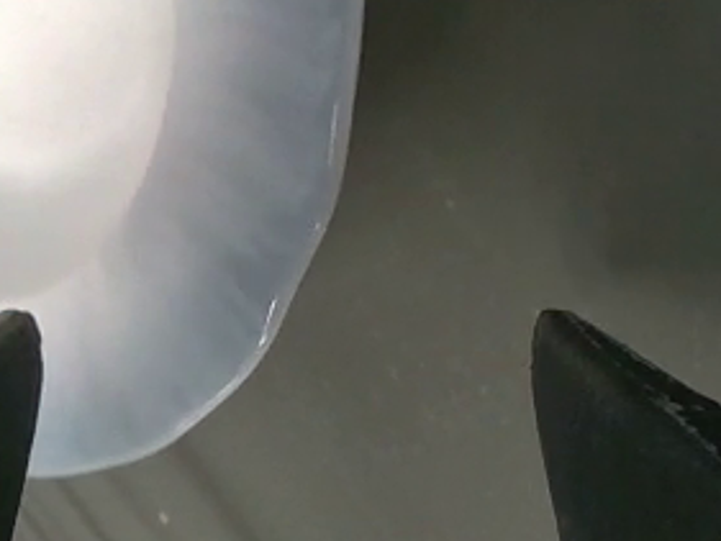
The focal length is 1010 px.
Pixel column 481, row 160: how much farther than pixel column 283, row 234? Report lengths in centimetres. 2.1 cm
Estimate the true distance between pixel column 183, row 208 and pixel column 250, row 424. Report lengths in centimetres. 7.8 cm
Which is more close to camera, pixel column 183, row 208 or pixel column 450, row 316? pixel column 183, row 208
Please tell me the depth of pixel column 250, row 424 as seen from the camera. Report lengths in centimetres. 21.0 cm
